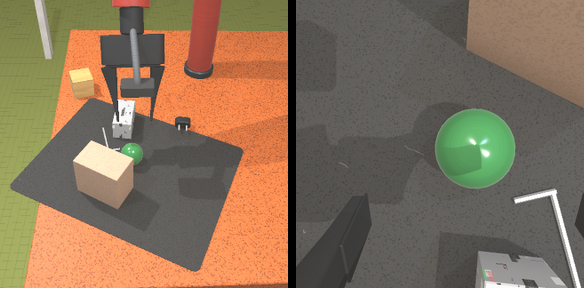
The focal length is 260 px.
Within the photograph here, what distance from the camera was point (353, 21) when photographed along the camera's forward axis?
20.9 cm

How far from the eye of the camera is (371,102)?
0.665ft

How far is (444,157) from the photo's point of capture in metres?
0.153

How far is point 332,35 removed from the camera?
209mm

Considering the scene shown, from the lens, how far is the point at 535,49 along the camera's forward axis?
0.493ft

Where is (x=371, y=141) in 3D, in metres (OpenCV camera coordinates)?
(-0.052, -0.002, 0.200)

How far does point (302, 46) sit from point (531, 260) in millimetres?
236

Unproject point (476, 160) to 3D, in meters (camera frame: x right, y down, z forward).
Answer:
(0.021, 0.009, 0.143)

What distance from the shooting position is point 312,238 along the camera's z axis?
198 millimetres

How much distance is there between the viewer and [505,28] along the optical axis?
5.77 inches

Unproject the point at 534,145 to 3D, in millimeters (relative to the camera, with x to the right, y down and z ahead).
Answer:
(70, 1, 191)

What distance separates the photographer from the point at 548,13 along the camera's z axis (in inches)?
4.63

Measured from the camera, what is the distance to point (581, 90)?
0.167 meters
